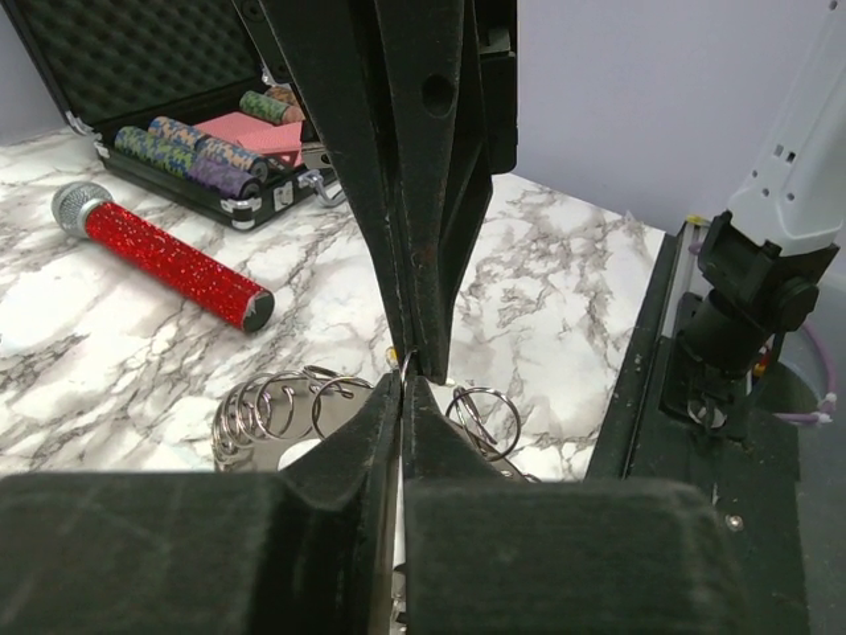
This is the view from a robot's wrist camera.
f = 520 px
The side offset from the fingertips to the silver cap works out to 30.2 cm to the left.
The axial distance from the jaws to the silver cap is 29.0 cm.
